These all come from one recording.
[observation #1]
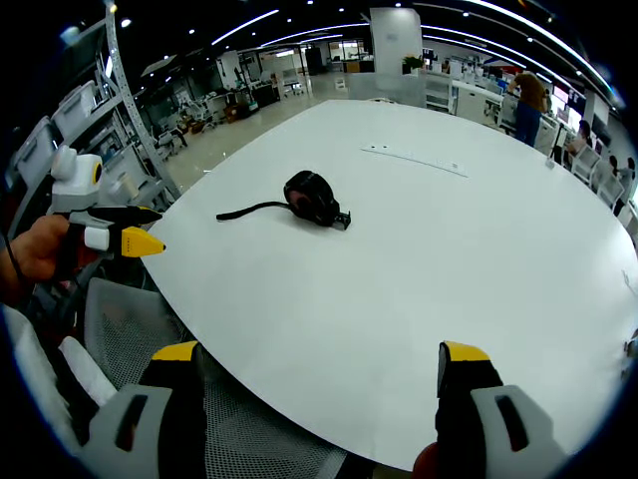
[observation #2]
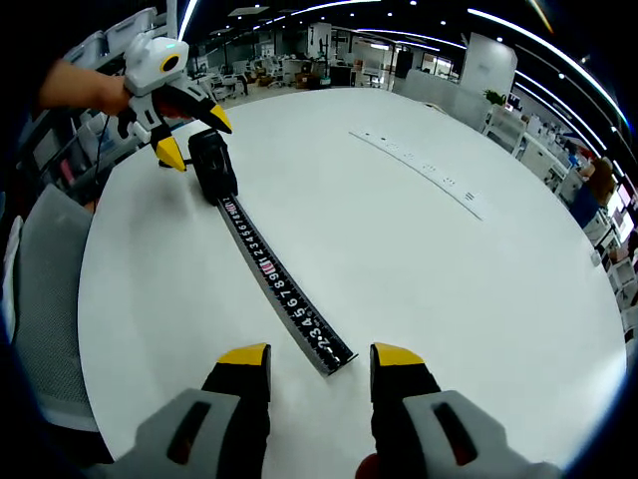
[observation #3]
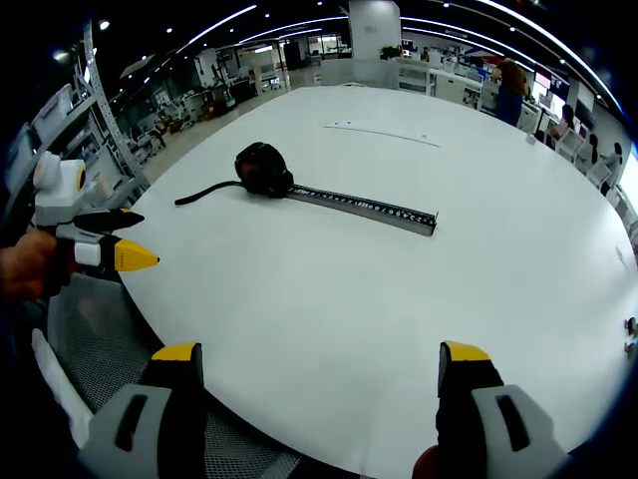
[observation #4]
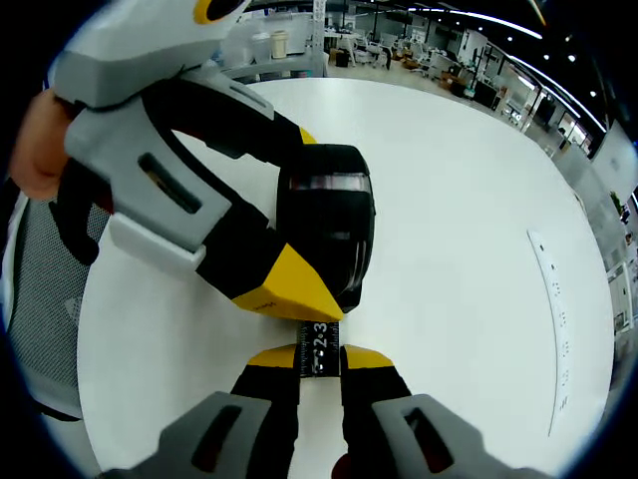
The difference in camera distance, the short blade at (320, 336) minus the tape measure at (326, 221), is 28 millimetres.
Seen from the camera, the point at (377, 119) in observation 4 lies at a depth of 278 millimetres.
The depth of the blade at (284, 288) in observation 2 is 168 millimetres.
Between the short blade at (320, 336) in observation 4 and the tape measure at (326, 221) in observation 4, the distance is 67 millimetres.
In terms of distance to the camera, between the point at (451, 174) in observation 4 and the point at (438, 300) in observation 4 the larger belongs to the point at (451, 174) in observation 4.
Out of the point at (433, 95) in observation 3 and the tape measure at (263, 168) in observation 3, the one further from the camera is the point at (433, 95) in observation 3.
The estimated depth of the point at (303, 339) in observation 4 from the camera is 110 millimetres.
